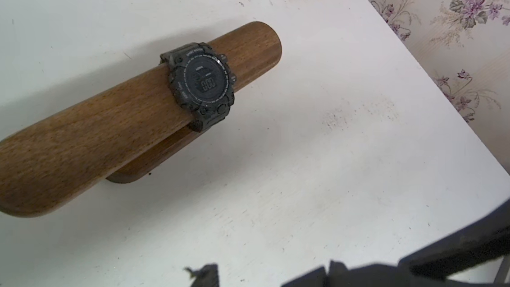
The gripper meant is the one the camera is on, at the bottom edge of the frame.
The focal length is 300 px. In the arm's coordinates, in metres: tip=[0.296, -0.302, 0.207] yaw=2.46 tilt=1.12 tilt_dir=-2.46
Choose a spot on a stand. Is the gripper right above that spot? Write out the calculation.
Stand: at (109, 125)
Where the gripper would land: (274, 278)
Error right in the image ≈ -0.077 m
Error up in the image ≈ 0.096 m
Image right, in the arm's axes = (cos(yaw), sin(yaw)) = (cos(2.46), sin(2.46)) = (-0.777, 0.630)
Image up, in the arm's axes = (-sin(yaw), cos(yaw)) = (-0.630, -0.777)
Move = error right × image right + error up × image up = -0.077 × (-0.777, 0.630) + 0.096 × (-0.630, -0.777) = (-0.001, -0.123) m
Target = tip + move = (0.296, -0.302) + (-0.001, -0.123) = (0.295, -0.425) m
Length of the move = √((-0.001)² + (-0.123)²) = 0.123 m
Lined up (within 0.02 m)? 0.123 ≥ 0.02, so no
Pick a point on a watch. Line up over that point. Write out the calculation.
Watch: at (202, 85)
Where the gripper would land: (274, 278)
Error right in the image ≈ -0.020 m
Error up in the image ≈ 0.138 m
Image right, in the arm's axes = (cos(yaw), sin(yaw)) = (cos(2.46), sin(2.46)) = (-0.777, 0.630)
Image up, in the arm's axes = (-sin(yaw), cos(yaw)) = (-0.630, -0.777)
Move = error right × image right + error up × image up = -0.020 × (-0.777, 0.630) + 0.138 × (-0.630, -0.777) = (-0.071, -0.120) m
Target = tip + move = (0.296, -0.302) + (-0.071, -0.120) = (0.225, -0.422) m
Length of the move = √((-0.071)² + (-0.120)²) = 0.139 m
Lined up to begin with (within 0.02 m)? 0.139 ≥ 0.02, so no
